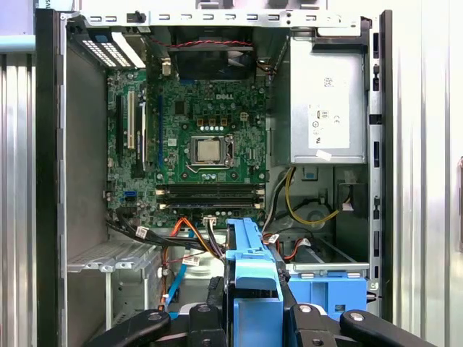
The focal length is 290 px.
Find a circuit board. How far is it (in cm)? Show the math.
Pixel: (203, 126)
Endpoints: (107, 148), (265, 150)
Apparent size = √((265 - 107)² + (150 - 148)²) = 158 px
Physical size ≈ 24.1 cm
Distance from the camera = focal length × physical size / apparent size = 290 × 24.1 / 158 = 44.2 cm
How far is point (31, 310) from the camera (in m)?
0.46
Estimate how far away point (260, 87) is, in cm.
44.0
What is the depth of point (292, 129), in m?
0.30
